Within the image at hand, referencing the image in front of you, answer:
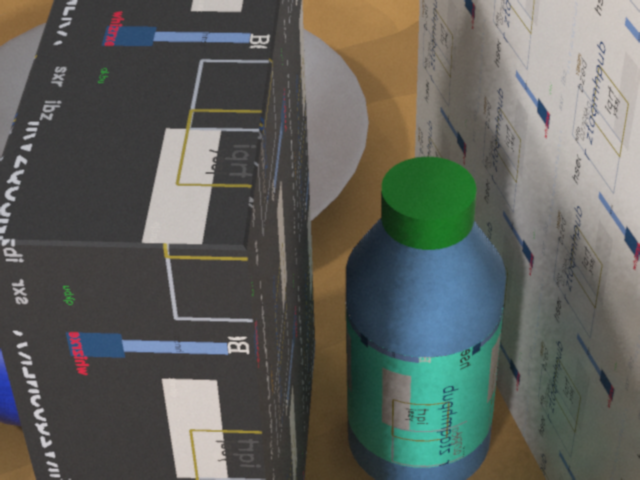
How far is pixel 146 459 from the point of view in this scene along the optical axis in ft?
1.187

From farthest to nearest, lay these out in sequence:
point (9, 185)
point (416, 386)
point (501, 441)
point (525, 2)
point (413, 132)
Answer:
point (413, 132) → point (501, 441) → point (416, 386) → point (525, 2) → point (9, 185)

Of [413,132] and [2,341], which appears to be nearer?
[2,341]

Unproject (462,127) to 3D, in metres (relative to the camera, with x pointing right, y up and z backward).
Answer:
(0.052, 0.041, -0.519)

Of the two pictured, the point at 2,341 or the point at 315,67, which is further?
the point at 315,67

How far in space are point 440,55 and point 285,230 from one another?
0.470 ft

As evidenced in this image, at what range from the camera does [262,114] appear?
0.340 meters

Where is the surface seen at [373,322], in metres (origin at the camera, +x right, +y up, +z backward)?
(0.017, -0.027, -0.463)

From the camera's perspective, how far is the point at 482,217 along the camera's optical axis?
52.0 centimetres

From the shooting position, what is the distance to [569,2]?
40.1cm

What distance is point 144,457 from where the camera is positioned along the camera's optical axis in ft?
1.185

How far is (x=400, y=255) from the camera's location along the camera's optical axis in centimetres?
45.2

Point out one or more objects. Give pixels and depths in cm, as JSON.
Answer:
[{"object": "bottle", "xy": [423, 328], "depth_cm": 45.5}]

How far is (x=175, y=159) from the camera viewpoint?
0.329 metres

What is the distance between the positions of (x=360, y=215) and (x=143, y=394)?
289mm

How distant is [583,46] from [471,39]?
0.092 meters

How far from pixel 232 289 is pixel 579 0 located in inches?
5.64

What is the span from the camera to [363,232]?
61.5 centimetres
